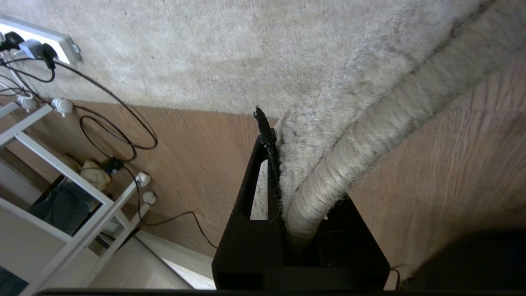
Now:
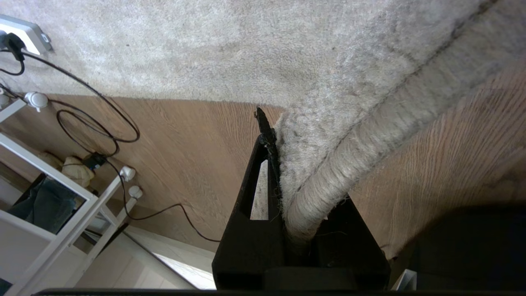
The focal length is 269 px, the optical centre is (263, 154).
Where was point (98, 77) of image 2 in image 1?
[122, 86]
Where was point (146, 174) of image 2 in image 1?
[161, 181]
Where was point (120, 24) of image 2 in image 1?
[147, 37]
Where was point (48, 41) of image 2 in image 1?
[78, 51]
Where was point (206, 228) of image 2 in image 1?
[216, 237]
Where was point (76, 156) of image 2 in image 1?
[94, 160]
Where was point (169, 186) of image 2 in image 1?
[182, 193]
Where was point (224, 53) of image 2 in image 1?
[246, 68]
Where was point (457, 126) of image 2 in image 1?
[480, 148]
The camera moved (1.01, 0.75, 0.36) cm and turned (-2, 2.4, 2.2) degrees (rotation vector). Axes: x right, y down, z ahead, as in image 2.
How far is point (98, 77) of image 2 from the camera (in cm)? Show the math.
Same point in image 1: (122, 86)
Lens distortion: small
Without the rotation = (122, 86) rotated by (2, -2.4, -2.2) degrees = (103, 80)
Parallax in x = 103 - 98 = 5 px, too small to triangulate
Estimated depth ≈ 61.6 cm
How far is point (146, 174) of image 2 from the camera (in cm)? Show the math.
Same point in image 1: (161, 181)
Lens distortion: small
Without the rotation = (161, 181) rotated by (2, -2.4, -2.2) degrees = (149, 176)
Parallax in x = 149 - 146 = 3 px, too small to triangulate
Estimated depth ≈ 97.7 cm
